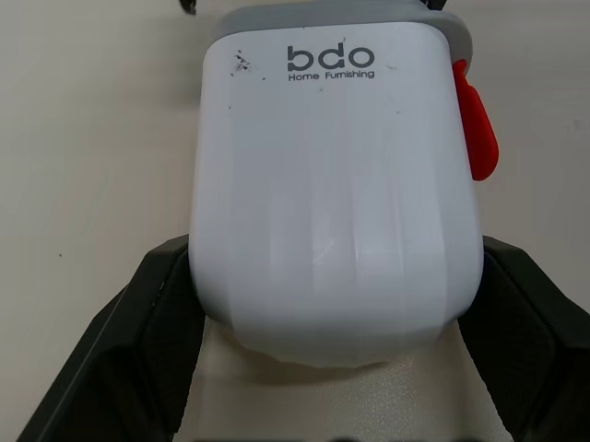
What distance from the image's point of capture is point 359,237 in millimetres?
68

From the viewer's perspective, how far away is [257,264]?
6.8 centimetres

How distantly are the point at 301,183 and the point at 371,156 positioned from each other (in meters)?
0.01

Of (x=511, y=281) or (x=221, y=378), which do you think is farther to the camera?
(x=221, y=378)

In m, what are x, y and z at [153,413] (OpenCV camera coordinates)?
(-0.026, 0.035, 0.064)

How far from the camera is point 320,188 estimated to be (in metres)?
0.07

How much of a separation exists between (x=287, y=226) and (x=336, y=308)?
0.71 inches

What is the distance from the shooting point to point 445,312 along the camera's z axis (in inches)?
2.66

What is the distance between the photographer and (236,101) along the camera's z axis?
3.23 inches

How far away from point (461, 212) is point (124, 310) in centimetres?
6.6

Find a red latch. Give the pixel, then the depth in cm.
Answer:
(473, 120), 9.7 cm

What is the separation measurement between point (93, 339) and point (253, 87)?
0.06m

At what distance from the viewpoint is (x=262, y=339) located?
0.228 ft

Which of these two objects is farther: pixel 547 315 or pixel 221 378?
pixel 221 378

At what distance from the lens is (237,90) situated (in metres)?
0.08

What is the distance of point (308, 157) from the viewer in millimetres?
75

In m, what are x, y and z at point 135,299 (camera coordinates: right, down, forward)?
(-0.029, 0.014, 0.065)
